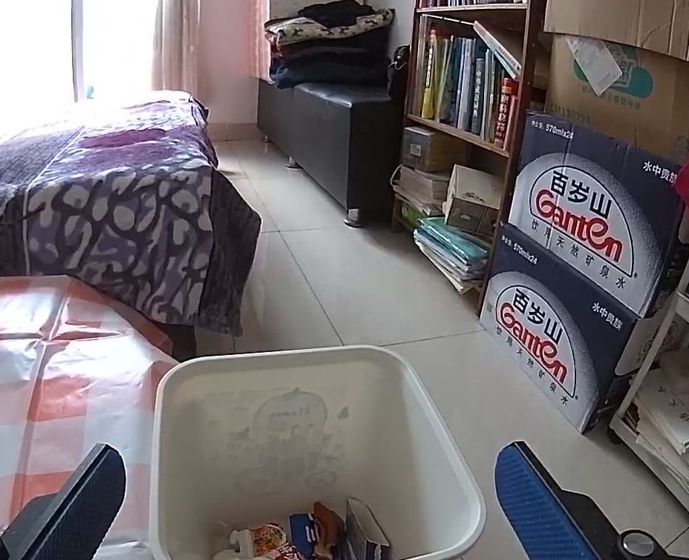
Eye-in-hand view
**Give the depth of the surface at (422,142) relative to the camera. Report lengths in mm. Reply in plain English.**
Along the camera's viewing axis, the surface at (422,142) is 1167 mm out.

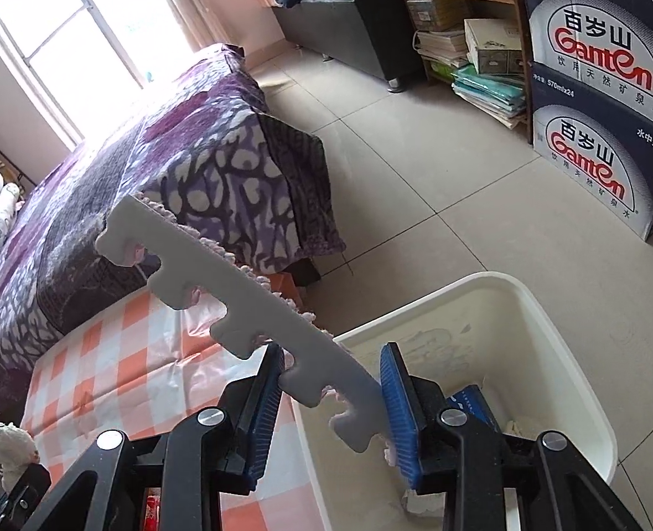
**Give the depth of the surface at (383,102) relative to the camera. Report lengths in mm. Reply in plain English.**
Along the camera's viewing axis, the surface at (383,102) is 1054 mm out.

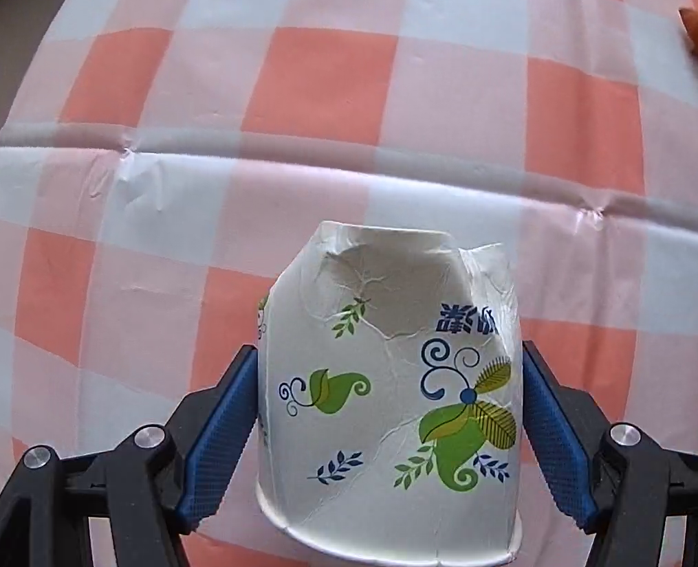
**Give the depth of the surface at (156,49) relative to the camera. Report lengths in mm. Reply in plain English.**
Along the camera's viewing axis, the surface at (156,49) is 163 mm out.

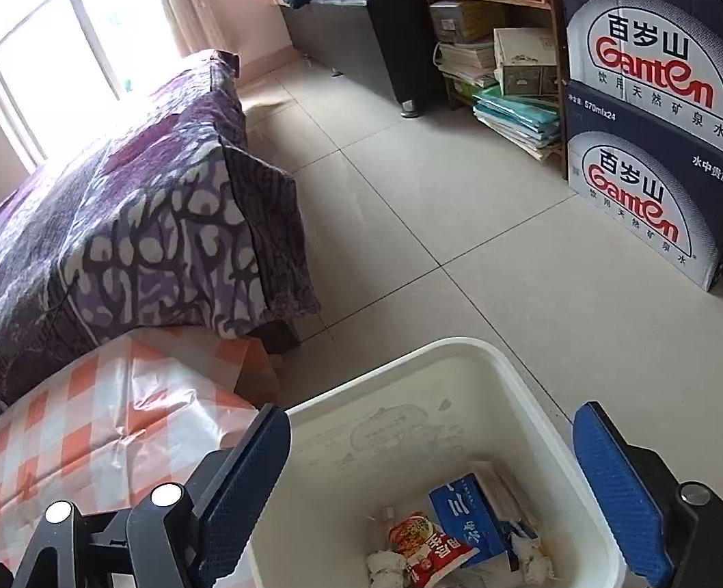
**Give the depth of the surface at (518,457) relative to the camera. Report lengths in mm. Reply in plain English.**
Along the camera's viewing axis, the surface at (518,457) is 342 mm out.

